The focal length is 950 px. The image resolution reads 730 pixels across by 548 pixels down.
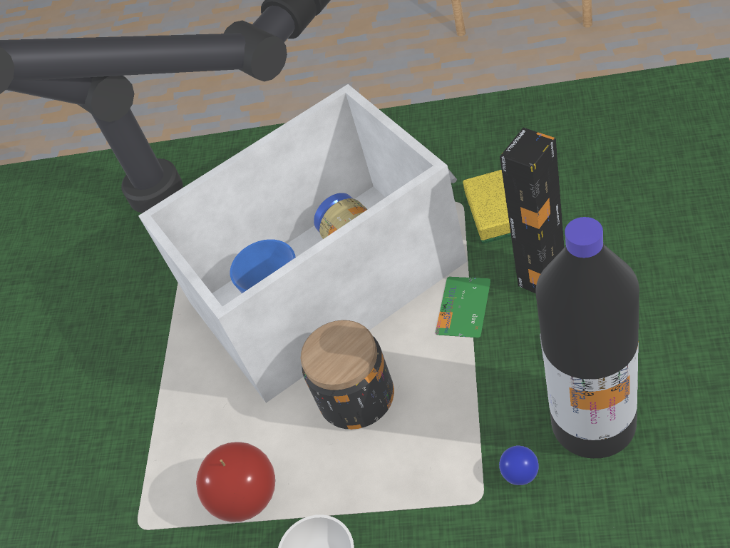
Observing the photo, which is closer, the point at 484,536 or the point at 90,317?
the point at 484,536

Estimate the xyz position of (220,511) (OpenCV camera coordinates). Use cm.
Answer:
(-14.8, 24.3, 97.3)

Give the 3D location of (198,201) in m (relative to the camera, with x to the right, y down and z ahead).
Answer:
(-0.197, -0.086, 1.121)

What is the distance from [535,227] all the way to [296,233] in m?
0.357

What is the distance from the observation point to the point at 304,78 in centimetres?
295.8

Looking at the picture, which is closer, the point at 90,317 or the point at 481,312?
the point at 481,312

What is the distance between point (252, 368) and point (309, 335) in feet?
0.247

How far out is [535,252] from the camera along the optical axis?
1055 millimetres

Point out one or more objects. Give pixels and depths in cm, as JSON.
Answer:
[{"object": "ball", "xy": [518, 465], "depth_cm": 95.0}, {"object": "sponge", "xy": [488, 205], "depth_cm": 118.2}]

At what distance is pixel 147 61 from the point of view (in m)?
1.177

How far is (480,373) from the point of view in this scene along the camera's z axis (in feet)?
3.508

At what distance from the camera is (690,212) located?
1.147 metres

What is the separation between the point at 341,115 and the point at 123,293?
37.7cm

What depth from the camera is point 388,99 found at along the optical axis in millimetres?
2811

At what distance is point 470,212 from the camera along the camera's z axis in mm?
1221

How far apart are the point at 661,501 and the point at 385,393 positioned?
304mm

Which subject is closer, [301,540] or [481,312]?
[301,540]

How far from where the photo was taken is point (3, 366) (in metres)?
1.227
